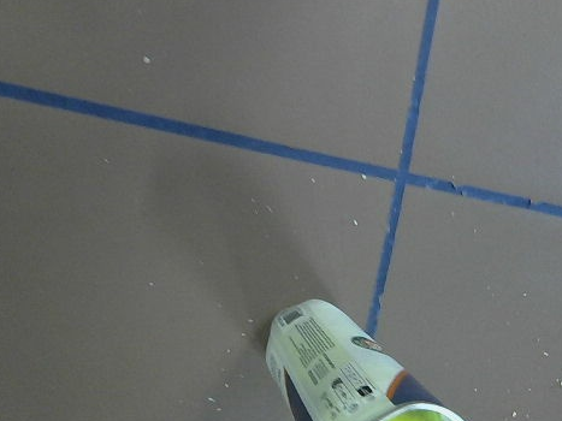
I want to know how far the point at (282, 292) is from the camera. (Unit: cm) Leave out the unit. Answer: 45.7
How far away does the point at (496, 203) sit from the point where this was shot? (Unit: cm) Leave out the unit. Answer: 48.4
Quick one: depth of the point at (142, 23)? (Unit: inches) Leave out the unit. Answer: 16.3
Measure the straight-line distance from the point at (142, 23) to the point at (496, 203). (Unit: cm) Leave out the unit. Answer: 32.6
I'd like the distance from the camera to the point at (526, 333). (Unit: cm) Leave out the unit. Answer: 50.6
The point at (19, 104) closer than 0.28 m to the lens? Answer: No.
